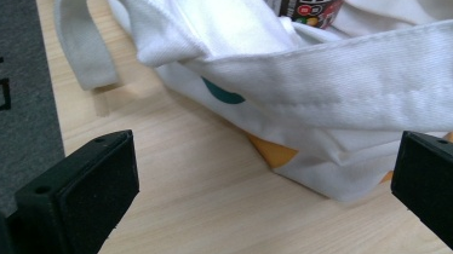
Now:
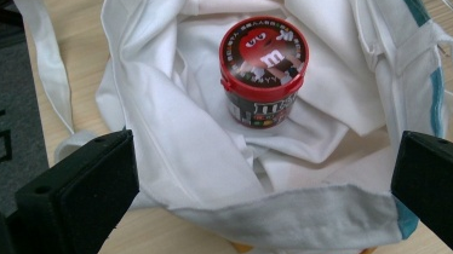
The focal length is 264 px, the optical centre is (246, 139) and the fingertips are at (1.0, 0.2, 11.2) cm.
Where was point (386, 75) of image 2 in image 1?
out of view
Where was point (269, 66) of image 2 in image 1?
out of view
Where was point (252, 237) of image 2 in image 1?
[314, 108]
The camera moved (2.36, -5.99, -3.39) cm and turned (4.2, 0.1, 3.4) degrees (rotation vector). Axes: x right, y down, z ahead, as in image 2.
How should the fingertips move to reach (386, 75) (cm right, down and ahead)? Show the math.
Match in image 1: out of view, so can't triangulate
Depth by eye ≈ 19.5 cm
Right of the camera ≈ 10.5 cm
Down from the camera ≈ -4.8 cm
From the fingertips = (right, down, depth) - fingertips = (10.5, -4.8, 19.5) - (1.0, 0.2, 11.2) = (9.5, -5.0, 8.3) cm
Would closing now pinch that exact spot? no
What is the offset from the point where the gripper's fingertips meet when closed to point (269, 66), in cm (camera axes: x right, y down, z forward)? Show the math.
Match in image 1: out of view, so can't triangulate
Depth by eye ≈ 18.1 cm
Right of the camera = (x - centre x) · depth / focal length = (269 - 246) · 18.1 / 264 = 1.6 cm
Down from the camera = (y - centre y) · depth / focal length = (66 - 139) · 18.1 / 264 = -5.0 cm
From the fingertips = (right, down, depth) - fingertips = (1.6, -5.0, 18.1) - (1.0, 0.2, 11.2) = (0.6, -5.2, 6.9) cm
Would closing now pinch that exact spot? no
